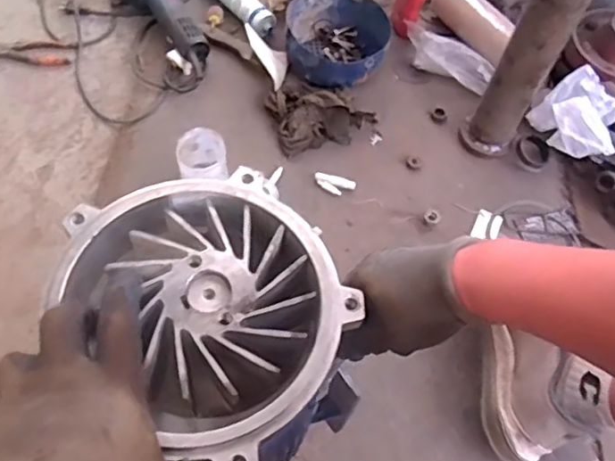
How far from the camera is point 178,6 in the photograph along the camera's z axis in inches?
44.29

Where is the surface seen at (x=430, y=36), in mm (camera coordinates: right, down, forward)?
(236, -372, 1145)

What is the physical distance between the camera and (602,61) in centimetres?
114.8

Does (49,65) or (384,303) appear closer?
(384,303)

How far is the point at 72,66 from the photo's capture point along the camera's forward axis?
3.674 ft

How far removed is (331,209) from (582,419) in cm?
47.8

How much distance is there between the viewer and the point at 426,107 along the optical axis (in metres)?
1.15

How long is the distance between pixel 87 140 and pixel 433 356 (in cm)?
69.1

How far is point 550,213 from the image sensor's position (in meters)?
1.04

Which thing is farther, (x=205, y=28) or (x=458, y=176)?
(x=205, y=28)

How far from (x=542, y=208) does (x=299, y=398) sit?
0.80 m

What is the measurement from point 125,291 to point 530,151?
90.0cm

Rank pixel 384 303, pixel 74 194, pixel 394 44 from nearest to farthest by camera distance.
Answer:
pixel 384 303 < pixel 74 194 < pixel 394 44

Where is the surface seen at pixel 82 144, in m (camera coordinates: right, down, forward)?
(-0.395, -0.152, 1.053)

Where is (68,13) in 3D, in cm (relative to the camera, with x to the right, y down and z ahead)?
(-47.3, -42.9, 117.9)

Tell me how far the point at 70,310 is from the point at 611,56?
3.849 feet

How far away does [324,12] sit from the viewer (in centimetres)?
120.3

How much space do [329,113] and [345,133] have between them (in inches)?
1.80

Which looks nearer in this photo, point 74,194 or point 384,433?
point 384,433

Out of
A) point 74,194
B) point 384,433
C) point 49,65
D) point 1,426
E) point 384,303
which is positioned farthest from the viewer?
point 49,65

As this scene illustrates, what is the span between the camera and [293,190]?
39.60 inches

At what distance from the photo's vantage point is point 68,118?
1073 millimetres

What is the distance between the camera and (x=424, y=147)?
108.9 centimetres
